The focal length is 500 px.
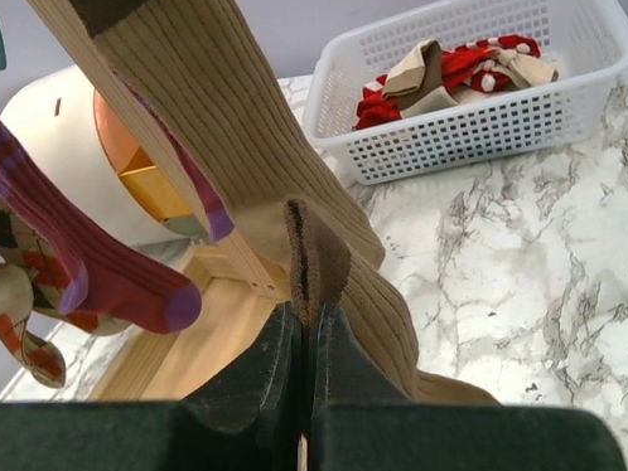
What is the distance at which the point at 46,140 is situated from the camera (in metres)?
0.549

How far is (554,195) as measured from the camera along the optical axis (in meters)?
0.507

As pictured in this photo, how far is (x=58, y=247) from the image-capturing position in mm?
388

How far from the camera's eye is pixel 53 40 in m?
0.690

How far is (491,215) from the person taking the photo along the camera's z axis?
0.523 m

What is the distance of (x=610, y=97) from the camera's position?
571mm

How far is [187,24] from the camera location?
19.0 cm

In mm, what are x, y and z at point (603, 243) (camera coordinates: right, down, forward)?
(270, 7, 447)

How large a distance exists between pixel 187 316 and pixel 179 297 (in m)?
0.025

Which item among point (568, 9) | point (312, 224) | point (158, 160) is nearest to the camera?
point (312, 224)

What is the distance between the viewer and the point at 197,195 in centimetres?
41.5

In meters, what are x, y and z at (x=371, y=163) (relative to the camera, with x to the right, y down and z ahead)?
(0.069, -0.086, 0.589)

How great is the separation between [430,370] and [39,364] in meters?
0.373

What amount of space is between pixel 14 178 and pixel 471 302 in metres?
0.390

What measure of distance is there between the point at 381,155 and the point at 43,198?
349 mm

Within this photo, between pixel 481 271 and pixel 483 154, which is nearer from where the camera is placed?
pixel 481 271

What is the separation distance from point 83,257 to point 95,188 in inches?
6.80

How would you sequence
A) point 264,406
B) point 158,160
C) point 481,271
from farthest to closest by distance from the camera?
point 481,271 > point 158,160 > point 264,406

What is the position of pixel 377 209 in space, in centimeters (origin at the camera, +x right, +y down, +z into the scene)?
(7.8, -3.1, 60.0)

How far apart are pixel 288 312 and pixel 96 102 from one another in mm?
477

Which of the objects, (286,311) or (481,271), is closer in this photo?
(286,311)

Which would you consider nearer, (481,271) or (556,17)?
(481,271)

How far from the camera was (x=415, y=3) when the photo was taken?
2.546 feet
